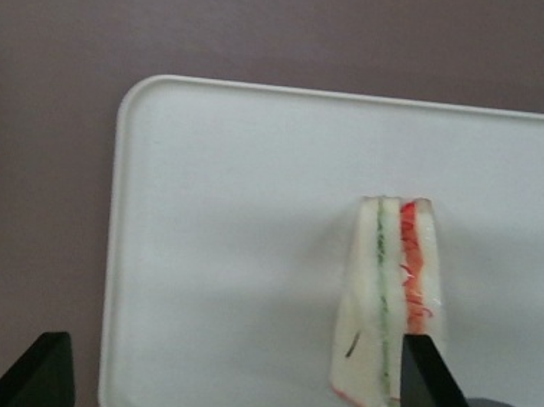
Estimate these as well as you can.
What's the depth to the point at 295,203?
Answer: 396 millimeters
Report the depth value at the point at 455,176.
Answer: 387 millimeters
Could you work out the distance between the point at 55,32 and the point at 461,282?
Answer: 337 millimeters
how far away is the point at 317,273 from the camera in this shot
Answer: 404 millimeters
